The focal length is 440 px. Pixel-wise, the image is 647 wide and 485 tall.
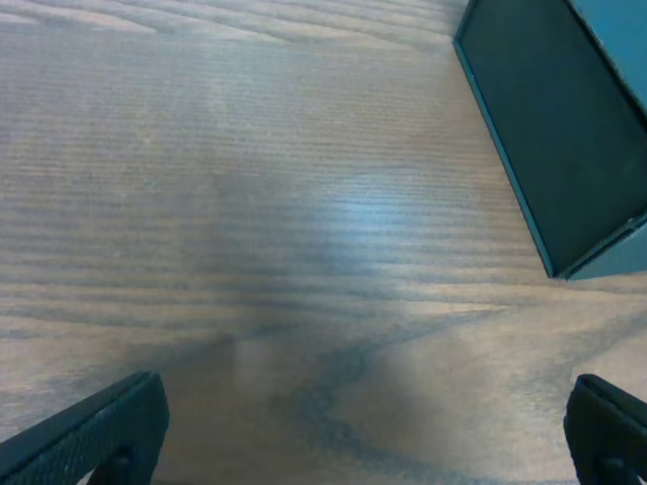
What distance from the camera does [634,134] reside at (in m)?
0.156

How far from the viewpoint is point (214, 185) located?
8.62 inches

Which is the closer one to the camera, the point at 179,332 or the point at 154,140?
the point at 179,332

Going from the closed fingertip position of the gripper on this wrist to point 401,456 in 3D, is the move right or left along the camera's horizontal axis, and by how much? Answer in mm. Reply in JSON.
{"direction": "right", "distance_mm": 23}

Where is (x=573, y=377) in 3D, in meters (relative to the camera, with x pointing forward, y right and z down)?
(0.189, 0.114, 0.062)

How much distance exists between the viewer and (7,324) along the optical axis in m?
0.180

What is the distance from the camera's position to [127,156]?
0.222 m

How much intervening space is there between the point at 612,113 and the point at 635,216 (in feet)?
0.139

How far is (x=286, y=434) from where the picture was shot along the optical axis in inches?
6.65

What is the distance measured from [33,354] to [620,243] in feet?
0.778

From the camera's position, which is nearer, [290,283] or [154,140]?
[290,283]

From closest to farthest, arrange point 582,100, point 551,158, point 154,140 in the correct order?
point 582,100
point 551,158
point 154,140

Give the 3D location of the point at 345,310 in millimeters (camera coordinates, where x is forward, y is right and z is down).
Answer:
(195, 10, 30)

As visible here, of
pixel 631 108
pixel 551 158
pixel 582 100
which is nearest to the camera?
pixel 631 108

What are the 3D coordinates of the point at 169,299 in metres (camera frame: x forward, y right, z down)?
(0.190, -0.064, 0.024)

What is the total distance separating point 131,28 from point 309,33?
0.344ft

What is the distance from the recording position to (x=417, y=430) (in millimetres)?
174

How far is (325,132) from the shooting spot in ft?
0.796

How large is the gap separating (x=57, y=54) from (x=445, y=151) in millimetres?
219

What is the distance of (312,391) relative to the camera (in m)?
0.177

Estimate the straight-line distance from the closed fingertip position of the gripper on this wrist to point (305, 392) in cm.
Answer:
8.7

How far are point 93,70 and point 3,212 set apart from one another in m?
0.093

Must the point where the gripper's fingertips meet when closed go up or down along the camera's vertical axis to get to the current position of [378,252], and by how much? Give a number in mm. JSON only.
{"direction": "up", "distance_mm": 29}

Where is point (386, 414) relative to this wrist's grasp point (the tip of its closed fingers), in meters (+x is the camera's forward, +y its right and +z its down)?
(0.081, 0.018, 0.036)

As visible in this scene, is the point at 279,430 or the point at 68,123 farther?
the point at 68,123

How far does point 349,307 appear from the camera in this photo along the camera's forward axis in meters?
0.196

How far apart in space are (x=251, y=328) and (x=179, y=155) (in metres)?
0.097
